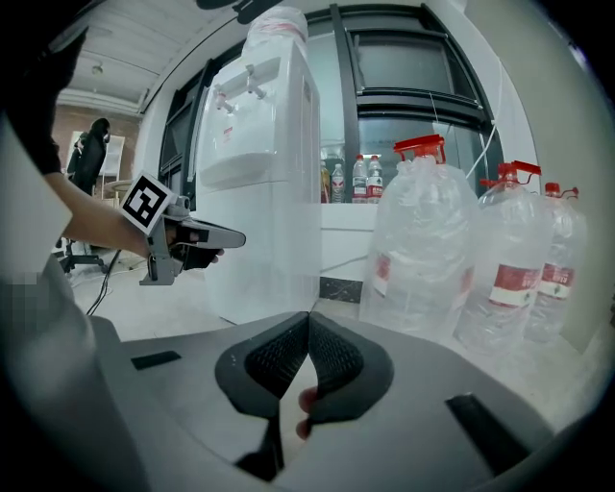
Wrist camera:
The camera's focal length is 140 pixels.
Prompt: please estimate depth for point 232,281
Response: 34.2 centimeters

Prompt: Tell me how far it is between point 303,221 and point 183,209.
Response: 25.9 centimeters

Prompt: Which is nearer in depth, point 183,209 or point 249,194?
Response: point 183,209

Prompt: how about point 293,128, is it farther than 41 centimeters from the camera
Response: nope

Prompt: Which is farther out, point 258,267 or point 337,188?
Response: point 337,188

